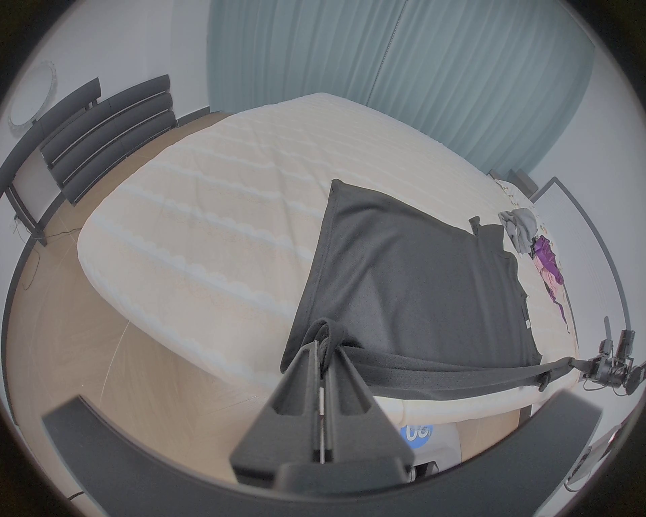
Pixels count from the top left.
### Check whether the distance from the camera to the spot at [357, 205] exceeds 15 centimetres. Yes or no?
Yes.

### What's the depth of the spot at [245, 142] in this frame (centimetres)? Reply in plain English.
From the viewpoint of this photo, the spot at [245, 142] is 33.5 centimetres away.

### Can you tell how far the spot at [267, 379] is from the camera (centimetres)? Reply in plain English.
The spot at [267, 379] has a depth from the camera of 14.8 centimetres.

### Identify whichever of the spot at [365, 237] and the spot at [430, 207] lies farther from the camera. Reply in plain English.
Comparing the spot at [365, 237] with the spot at [430, 207], the object at greater depth is the spot at [430, 207].

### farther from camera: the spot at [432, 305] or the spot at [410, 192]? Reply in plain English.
Between the spot at [432, 305] and the spot at [410, 192], the one lying at greater depth is the spot at [410, 192].

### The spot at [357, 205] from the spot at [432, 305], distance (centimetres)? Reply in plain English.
Straight-line distance, the spot at [357, 205] to the spot at [432, 305]: 19.5 centimetres.

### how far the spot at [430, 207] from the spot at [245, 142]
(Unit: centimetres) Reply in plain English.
The real-world distance between the spot at [430, 207] and the spot at [245, 142] is approximately 45.8 centimetres.

